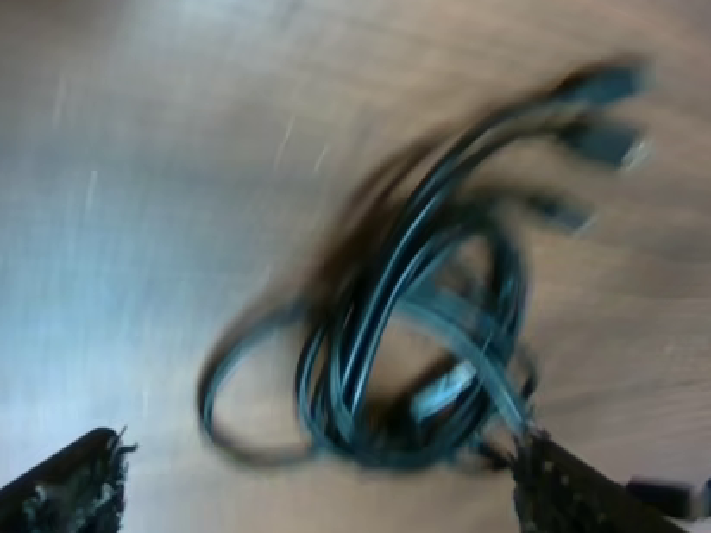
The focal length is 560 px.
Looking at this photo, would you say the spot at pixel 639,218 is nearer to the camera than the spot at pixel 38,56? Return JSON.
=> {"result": false}
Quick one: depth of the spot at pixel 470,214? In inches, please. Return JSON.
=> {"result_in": 7.7}
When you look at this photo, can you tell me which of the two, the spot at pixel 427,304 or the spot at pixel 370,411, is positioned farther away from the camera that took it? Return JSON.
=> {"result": "spot at pixel 370,411"}
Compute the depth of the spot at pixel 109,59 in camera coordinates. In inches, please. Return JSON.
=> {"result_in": 5.2}
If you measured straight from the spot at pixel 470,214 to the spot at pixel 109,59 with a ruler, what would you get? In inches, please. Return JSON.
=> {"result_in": 4.8}
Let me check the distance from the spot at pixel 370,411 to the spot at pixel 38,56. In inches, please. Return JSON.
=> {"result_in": 6.8}
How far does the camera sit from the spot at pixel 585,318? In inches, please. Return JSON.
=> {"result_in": 10.2}
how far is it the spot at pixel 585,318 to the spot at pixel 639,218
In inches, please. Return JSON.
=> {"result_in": 2.0}
